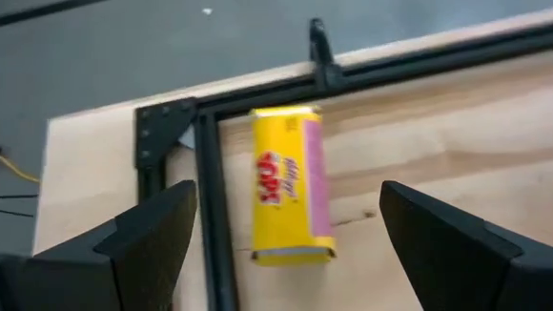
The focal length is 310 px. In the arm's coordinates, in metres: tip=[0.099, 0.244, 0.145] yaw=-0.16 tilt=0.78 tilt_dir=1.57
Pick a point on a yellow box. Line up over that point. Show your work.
Yellow box: at (289, 182)
Where the gripper would land: (297, 210)
Offset right in the picture ≈ -0.003 m
Offset up in the picture ≈ 0.012 m
Picture right, in the arm's axes = (cos(yaw), sin(yaw)) = (cos(-0.16), sin(-0.16)) = (0.987, -0.159)
Picture up, in the arm's axes = (-sin(yaw), cos(yaw)) = (0.159, 0.987)
Move = offset right × picture right + offset up × picture up = -0.003 × (0.987, -0.159) + 0.012 × (0.159, 0.987) = (-0.001, 0.012) m
New position = tip + move = (0.099, 0.244) + (-0.001, 0.012) = (0.098, 0.256) m
Length of the move = √((-0.001)² + 0.012²) = 0.012 m
Lined up to begin with (within 0.02 m)? 0.012 < 0.02, so yes
